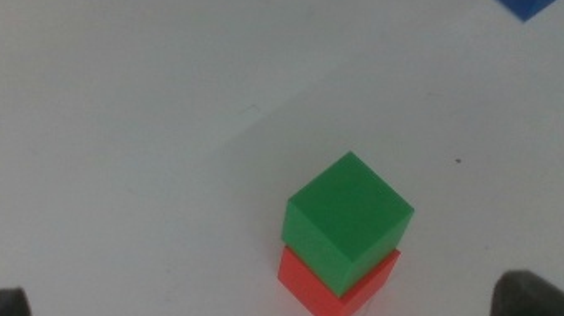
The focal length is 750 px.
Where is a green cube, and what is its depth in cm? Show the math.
Location: (346, 213)
Edges: (303, 259), (385, 183)
Apparent size = sqrt((385 - 303)^2 + (259 - 183)^2) = 112 px
True size ≈ 6.6 cm
Distance from the camera = focal length * true size / apparent size = 750 * 6.6 / 112 = 44.2 cm
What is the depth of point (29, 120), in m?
0.578
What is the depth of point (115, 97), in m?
0.589
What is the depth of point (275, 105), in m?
0.582
